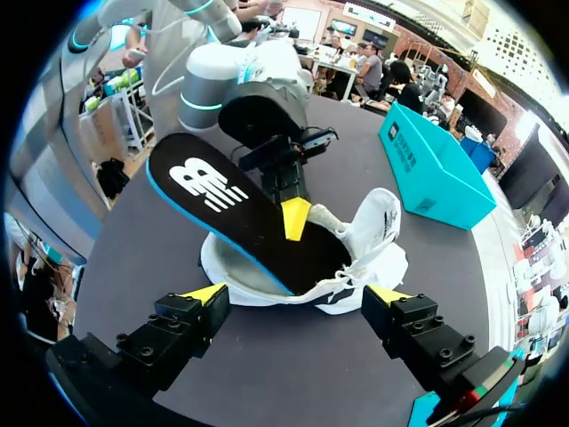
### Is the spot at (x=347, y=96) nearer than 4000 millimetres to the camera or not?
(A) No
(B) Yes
B

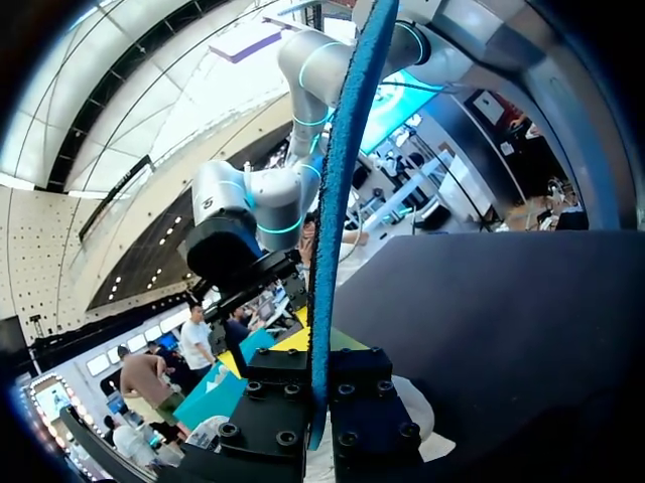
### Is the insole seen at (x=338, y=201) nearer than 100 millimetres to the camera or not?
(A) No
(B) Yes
B

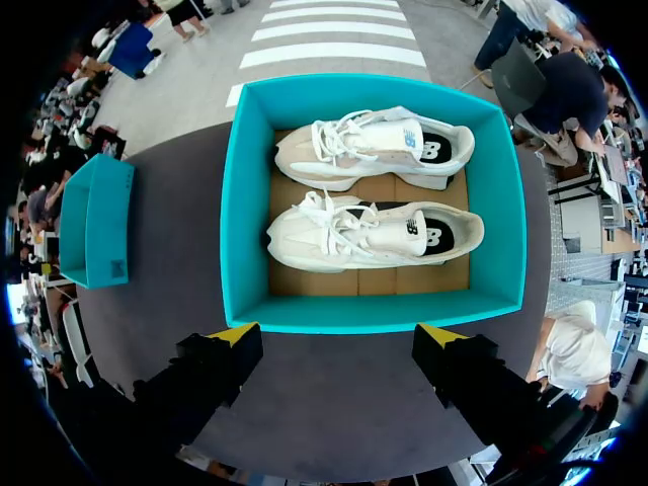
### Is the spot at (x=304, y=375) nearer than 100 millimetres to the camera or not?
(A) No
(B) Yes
A

